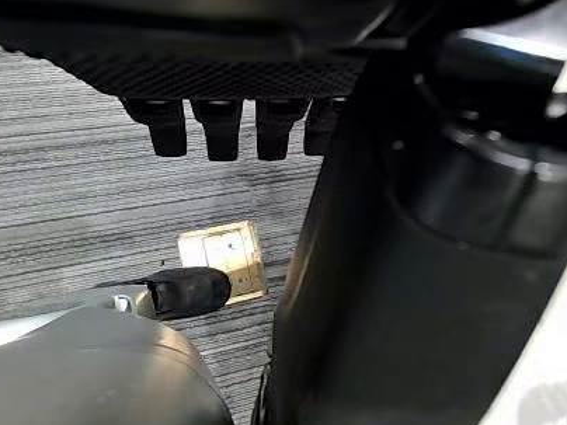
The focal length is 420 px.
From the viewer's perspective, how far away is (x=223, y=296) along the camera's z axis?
0.591 m

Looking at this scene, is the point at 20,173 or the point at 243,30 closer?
the point at 243,30

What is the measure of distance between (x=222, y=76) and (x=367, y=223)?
0.138 feet

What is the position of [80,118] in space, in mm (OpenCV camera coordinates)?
(-290, -134, 589)

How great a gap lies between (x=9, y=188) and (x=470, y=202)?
643 millimetres

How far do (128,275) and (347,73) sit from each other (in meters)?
0.565

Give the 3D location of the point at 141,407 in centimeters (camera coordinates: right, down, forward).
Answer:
(-2.7, 3.7, 7.8)

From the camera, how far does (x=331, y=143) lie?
0.060 meters

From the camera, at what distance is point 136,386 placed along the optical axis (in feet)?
0.271

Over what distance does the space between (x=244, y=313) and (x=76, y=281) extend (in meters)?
0.237

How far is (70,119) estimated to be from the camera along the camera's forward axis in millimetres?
585

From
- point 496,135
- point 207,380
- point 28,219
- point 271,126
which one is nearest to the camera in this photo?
point 496,135

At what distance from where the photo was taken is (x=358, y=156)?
5.3 cm

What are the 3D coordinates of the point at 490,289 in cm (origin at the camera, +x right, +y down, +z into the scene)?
(2.4, 0.9, 5.2)

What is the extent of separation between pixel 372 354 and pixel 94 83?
0.228 ft

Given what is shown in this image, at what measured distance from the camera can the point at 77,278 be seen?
1.838 ft

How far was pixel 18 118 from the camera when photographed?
0.569 metres

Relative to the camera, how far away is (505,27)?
5.1cm

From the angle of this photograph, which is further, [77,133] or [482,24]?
[77,133]

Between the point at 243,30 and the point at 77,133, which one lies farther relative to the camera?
the point at 77,133

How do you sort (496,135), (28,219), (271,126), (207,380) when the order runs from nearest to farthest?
(496,135)
(207,380)
(271,126)
(28,219)

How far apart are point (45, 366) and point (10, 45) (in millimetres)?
60

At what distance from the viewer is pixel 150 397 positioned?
82mm
